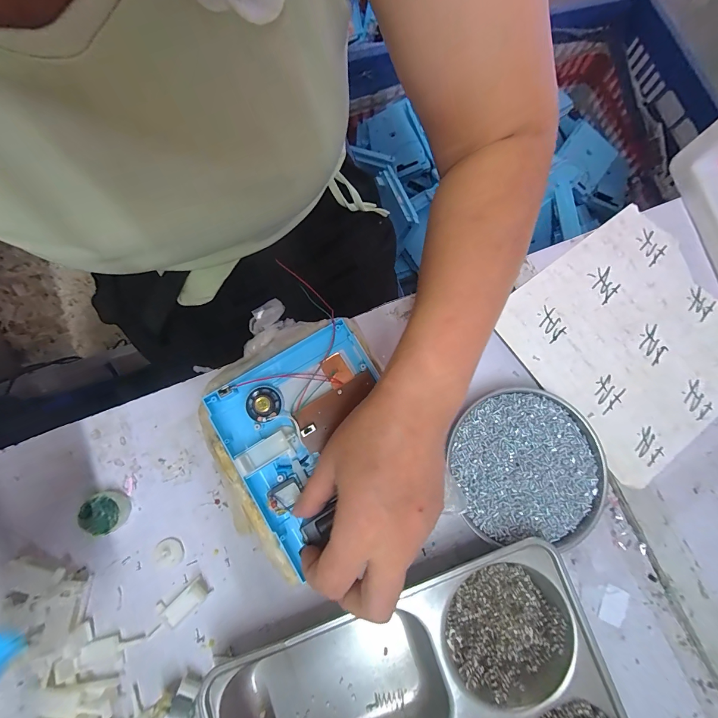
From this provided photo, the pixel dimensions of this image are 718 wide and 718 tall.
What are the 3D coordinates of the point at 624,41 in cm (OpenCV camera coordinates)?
(66.4, -79.5, 85.2)

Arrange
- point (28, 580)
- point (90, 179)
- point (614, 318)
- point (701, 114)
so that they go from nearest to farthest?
point (90, 179), point (28, 580), point (614, 318), point (701, 114)

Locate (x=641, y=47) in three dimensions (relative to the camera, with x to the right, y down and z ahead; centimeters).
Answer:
(68.0, -75.0, 81.9)

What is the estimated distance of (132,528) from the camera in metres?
0.29

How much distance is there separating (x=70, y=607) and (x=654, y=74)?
138.7 cm

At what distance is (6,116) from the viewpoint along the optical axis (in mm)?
147

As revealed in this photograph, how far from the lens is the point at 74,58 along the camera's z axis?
14.5cm

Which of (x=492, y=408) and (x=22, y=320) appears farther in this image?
(x=22, y=320)

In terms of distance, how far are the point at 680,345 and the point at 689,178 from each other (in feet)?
0.62

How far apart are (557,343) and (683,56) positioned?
951mm

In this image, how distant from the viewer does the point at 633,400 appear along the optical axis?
1.071 feet

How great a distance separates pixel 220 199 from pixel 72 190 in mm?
77

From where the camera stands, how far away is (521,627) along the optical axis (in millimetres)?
271

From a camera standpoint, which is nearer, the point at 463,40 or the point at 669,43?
the point at 463,40

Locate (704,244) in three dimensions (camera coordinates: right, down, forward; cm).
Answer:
(37.0, -12.2, 36.5)

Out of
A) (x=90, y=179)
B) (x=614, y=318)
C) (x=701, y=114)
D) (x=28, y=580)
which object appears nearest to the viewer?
(x=90, y=179)

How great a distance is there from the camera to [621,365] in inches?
13.13

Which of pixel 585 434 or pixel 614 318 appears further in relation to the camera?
pixel 614 318

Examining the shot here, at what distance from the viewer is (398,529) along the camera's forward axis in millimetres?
189

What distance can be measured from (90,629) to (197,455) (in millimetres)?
153

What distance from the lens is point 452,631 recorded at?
264 millimetres

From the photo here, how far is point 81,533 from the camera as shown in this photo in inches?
11.55

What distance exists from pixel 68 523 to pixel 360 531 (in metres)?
0.28
